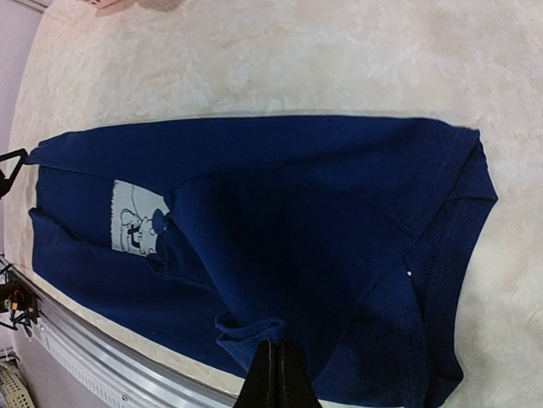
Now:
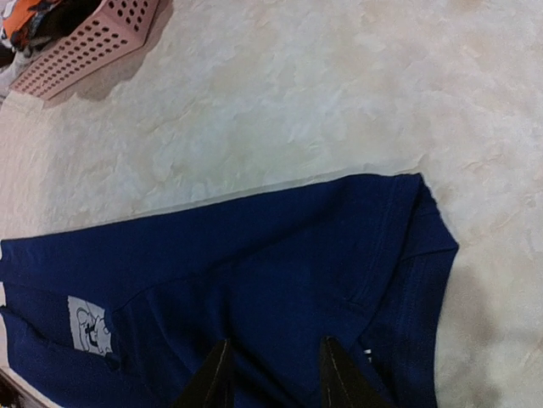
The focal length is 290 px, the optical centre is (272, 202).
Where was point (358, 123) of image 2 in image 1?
[431, 75]
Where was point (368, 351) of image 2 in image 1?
[409, 273]
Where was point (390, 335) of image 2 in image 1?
[430, 262]
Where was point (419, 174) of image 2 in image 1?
[478, 131]
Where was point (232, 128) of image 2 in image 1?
[314, 55]
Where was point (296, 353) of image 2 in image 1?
[348, 264]
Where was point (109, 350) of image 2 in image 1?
[153, 251]
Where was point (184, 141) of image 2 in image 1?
[263, 59]
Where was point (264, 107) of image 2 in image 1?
[347, 42]
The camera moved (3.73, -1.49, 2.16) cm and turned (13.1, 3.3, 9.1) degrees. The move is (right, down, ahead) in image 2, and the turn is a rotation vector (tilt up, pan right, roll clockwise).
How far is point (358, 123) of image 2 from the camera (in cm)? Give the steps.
Match in image 1: (431, 75)
Lens distortion: too large to triangulate
Depth by eye ≈ 18.6 cm
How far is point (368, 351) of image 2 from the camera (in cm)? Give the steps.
Match in image 1: (409, 273)
Lens distortion: too large to triangulate
Depth by eye ≈ 15.4 cm
